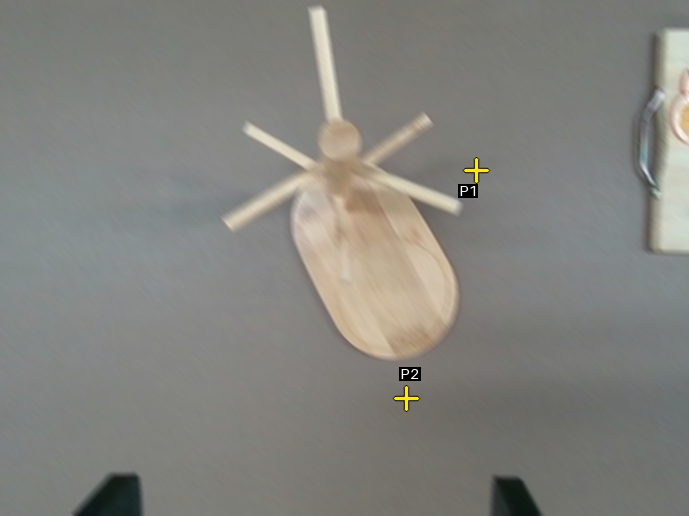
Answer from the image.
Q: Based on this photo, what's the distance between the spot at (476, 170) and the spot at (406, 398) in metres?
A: Roughly 0.260 m.
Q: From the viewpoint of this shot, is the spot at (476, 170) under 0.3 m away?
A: No.
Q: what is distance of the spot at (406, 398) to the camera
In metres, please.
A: Roughly 0.641 m.
